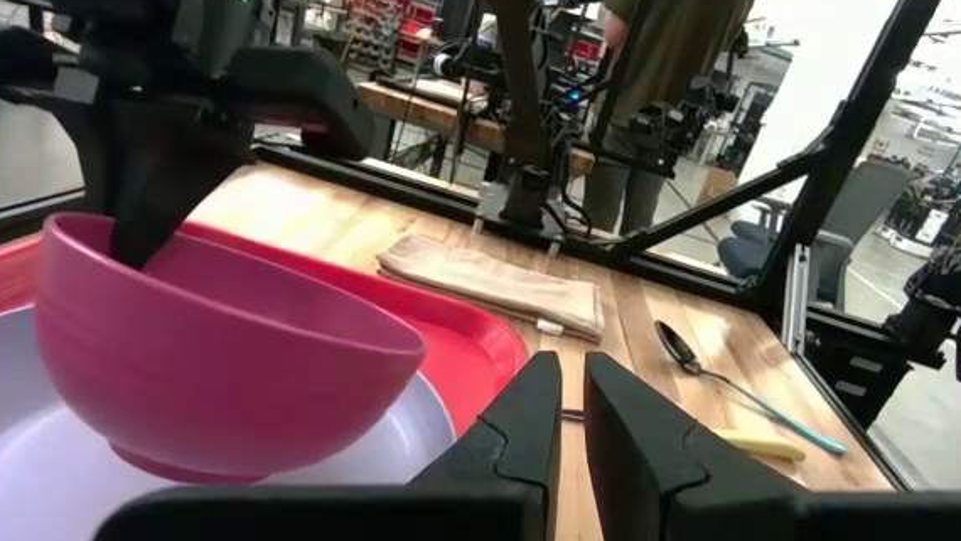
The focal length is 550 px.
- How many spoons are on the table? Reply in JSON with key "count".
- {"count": 1}
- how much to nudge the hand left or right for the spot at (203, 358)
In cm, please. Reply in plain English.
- The arm's lateral step to align the jaws with the spot at (203, 358) is 11.0 cm to the left.
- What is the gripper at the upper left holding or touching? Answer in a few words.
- A pink bowl.
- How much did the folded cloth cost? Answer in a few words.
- Can't tell from the photo.
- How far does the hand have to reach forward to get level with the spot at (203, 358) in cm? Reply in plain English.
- In the pointing direction, the distance still to close between the jaws and the spot at (203, 358) is 5.1 cm.
